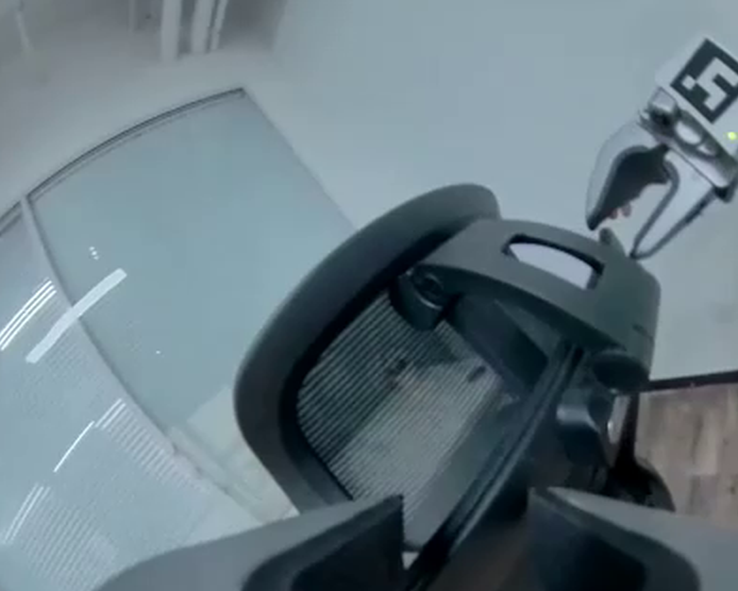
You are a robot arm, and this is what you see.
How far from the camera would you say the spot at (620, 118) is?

57.7 cm

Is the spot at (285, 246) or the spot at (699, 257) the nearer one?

the spot at (699, 257)

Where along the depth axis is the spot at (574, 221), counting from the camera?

82.8 cm

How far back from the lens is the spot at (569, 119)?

69.5 cm

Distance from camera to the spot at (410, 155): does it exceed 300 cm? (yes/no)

no

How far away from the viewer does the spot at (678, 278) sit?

59.9 cm

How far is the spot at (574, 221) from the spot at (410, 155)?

72.3 cm

